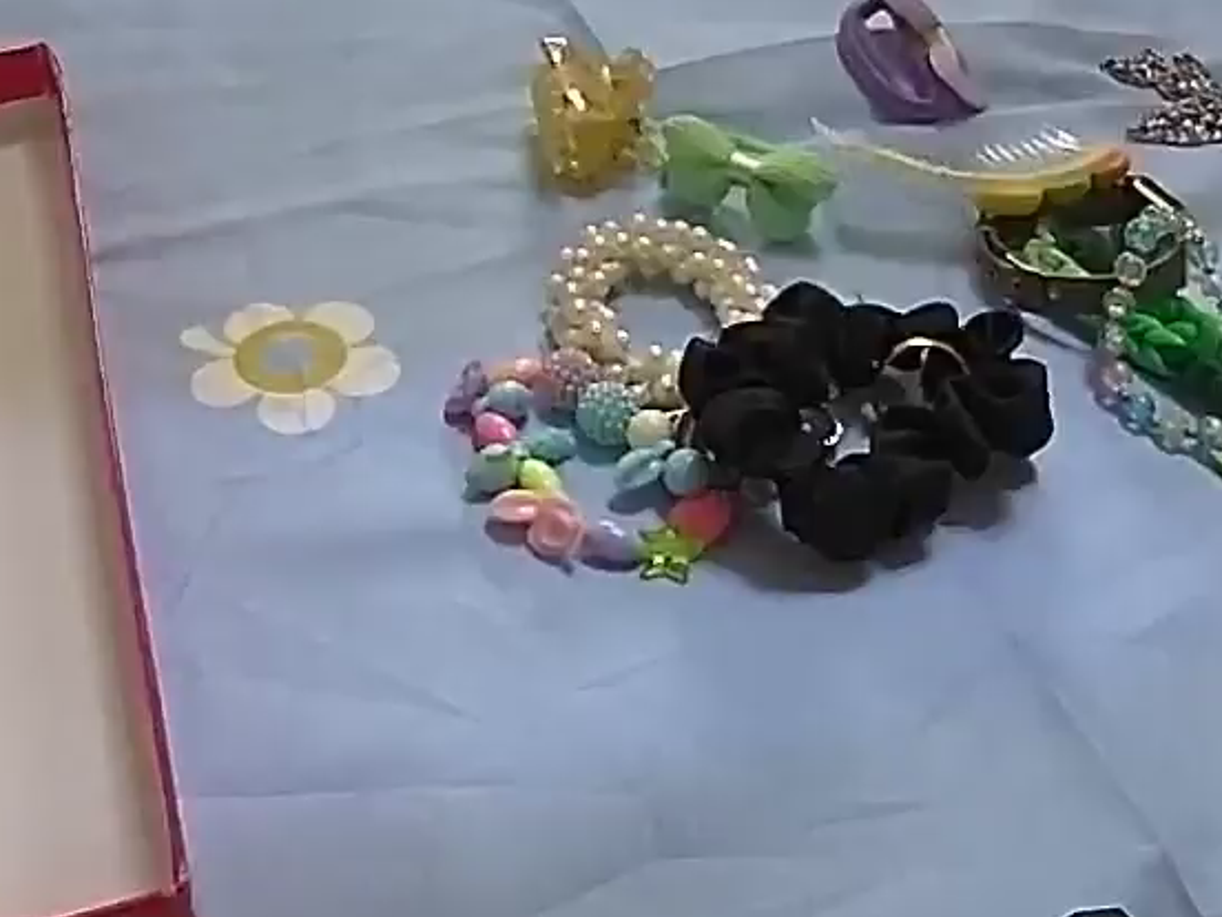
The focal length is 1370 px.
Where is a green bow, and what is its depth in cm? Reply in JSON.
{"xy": [727, 173], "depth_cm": 34.2}
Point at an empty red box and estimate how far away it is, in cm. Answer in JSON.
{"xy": [49, 180], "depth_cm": 36.8}
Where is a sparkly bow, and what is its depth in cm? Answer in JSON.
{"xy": [1181, 100], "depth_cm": 40.1}
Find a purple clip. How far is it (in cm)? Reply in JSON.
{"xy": [904, 58], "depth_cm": 39.1}
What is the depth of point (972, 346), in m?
0.287
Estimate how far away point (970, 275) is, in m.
0.334
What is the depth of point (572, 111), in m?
0.352
